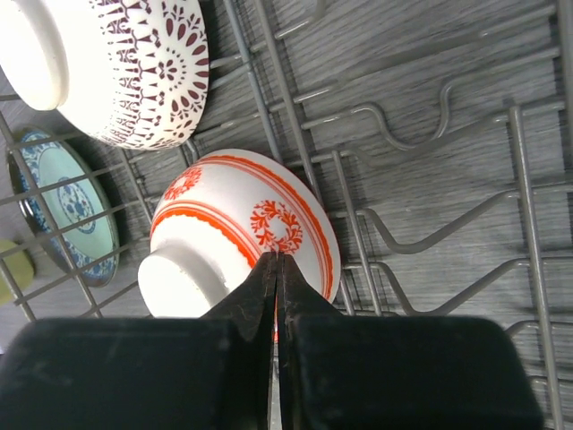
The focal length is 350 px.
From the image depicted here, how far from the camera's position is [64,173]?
0.991 ft

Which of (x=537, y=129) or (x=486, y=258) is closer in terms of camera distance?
(x=537, y=129)

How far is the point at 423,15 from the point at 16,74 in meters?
0.174

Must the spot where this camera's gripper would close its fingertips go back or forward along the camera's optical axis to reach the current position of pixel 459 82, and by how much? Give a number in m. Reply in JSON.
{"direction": "back", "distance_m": 0.020}

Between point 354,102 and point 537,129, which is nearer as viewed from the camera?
point 537,129

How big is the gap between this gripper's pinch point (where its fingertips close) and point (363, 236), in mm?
52

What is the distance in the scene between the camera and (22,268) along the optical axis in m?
0.420

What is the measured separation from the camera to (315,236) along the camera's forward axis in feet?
0.515

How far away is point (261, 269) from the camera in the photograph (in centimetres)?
12.1

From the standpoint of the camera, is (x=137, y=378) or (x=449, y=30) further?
(x=449, y=30)

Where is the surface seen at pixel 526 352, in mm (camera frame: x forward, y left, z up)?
(154, -109, -59)

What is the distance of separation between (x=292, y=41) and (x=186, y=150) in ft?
0.315

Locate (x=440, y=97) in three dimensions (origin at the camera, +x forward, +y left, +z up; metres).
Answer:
(0.135, -0.061, 0.047)

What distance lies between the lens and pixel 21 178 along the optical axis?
12.99 inches

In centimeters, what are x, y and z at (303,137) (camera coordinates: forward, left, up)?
(16.9, -1.0, 3.9)

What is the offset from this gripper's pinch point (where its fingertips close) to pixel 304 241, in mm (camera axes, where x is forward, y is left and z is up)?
(3, -12, 8)

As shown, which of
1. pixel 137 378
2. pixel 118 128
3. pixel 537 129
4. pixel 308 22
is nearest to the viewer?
pixel 137 378

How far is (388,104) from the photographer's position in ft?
0.481

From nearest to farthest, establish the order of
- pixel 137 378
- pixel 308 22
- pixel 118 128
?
pixel 137 378 < pixel 308 22 < pixel 118 128

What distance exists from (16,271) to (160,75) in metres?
0.389

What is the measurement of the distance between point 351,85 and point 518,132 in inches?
2.61

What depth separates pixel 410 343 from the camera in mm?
33

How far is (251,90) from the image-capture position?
0.178 metres

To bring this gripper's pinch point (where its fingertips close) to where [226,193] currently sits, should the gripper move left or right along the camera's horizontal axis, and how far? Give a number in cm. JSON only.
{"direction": "left", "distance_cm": 2.2}

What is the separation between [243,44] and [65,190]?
236mm

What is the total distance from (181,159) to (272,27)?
0.317 ft

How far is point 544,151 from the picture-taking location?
12.4 centimetres
